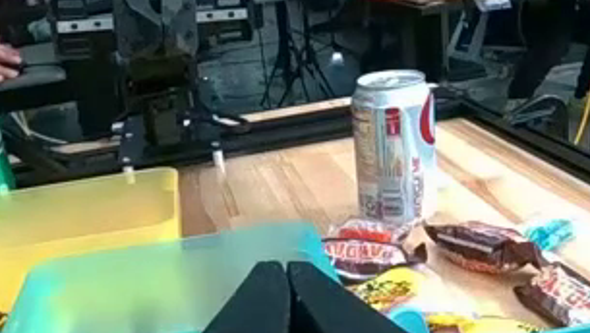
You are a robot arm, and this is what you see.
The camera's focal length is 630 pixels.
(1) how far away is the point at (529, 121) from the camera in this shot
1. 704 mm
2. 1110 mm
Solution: 1
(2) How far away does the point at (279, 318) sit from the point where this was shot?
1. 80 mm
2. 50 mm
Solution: 1
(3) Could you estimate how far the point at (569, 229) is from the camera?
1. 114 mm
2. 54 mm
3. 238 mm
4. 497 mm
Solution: 4
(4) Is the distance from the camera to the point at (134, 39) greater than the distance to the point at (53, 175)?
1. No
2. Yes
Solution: 1
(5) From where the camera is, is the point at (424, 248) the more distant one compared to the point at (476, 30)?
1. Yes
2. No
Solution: 2
